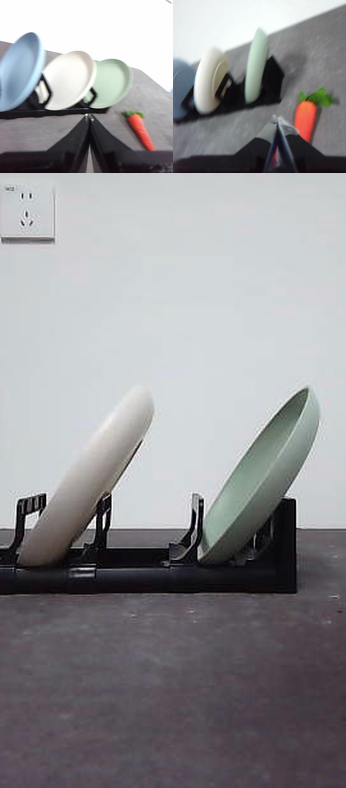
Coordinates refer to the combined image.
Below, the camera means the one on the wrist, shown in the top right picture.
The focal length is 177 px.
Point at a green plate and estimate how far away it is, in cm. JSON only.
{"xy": [255, 66], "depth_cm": 37.4}
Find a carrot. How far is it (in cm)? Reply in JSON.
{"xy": [306, 115], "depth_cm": 35.4}
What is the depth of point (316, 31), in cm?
64.3
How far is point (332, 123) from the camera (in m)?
0.354
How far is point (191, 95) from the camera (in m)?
0.568
